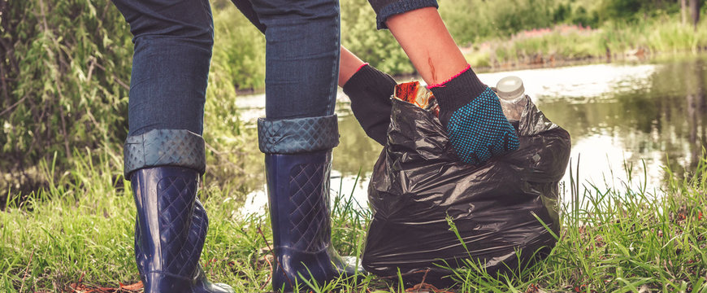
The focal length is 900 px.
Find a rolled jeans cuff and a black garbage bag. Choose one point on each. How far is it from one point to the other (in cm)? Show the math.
Rolled jeans cuff: pixel (164, 150), depth ≈ 156.0 cm
Black garbage bag: pixel (461, 198), depth ≈ 164.2 cm
Offset in the image plane ≈ 53.2 cm
Depth offset = 164.2 − 156.0 = 8.2 cm
Total distance = √(offset in the image plane² + depth offset²) = √(53.2² + 8.2²) = 53.8 cm
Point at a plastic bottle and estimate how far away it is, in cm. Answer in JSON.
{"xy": [511, 97], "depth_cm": 176.9}
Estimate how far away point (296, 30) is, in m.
1.576
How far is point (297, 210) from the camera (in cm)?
162.1
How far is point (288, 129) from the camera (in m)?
1.593
